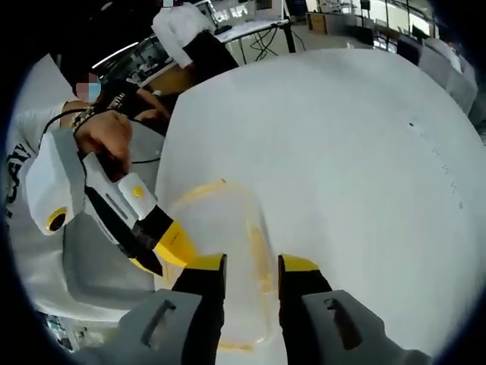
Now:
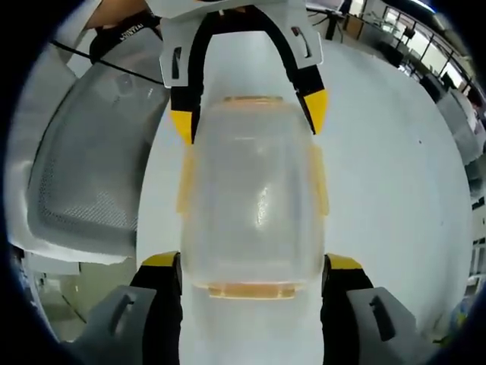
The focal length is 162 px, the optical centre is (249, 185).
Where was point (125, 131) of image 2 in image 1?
hidden
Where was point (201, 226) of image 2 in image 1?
hidden
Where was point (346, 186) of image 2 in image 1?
[322, 225]
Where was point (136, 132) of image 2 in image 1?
hidden
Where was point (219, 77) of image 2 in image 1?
[192, 144]
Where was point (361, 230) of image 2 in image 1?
[348, 265]
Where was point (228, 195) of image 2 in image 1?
hidden
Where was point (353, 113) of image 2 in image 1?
[323, 134]
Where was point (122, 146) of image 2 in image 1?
hidden
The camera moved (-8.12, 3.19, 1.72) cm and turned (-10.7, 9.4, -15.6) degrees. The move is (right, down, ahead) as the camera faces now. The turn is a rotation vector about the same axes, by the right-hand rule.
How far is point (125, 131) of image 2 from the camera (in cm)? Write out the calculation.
In image 1: hidden, so can't triangulate
Depth by eye ≈ 21.6 cm
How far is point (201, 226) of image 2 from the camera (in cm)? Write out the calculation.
In image 1: hidden, so can't triangulate
Depth by eye ≈ 15.7 cm
